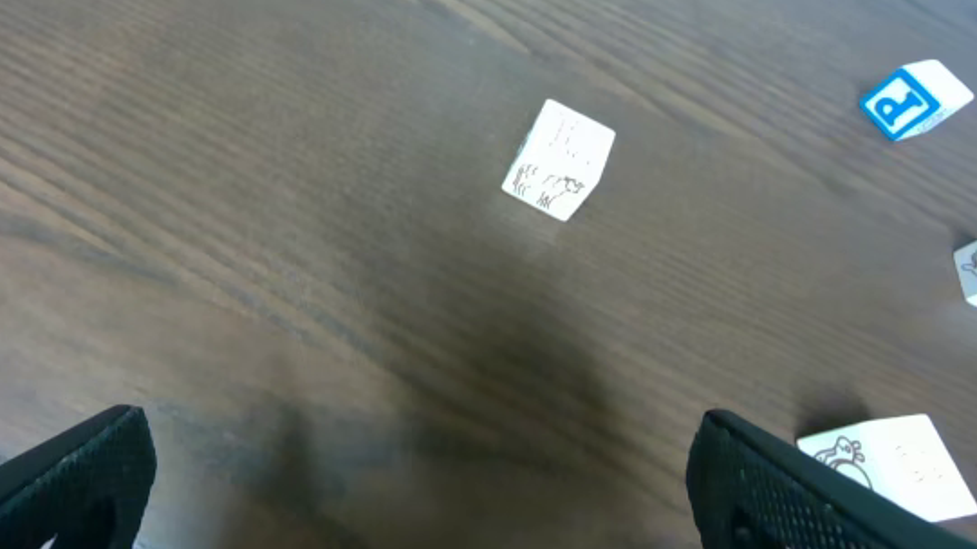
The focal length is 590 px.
<question>What width must the gripper clear to close on the white block at pixel <562, 158>? (Unit: centimeters) Answer in JSON.</question>
<answer>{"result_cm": 3.1}</answer>
<question>Who's closer to the camera, the blue-lettered block at pixel <920, 96> or the white block at pixel <562, 158>? Answer in JSON.</question>
<answer>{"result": "white block"}</answer>
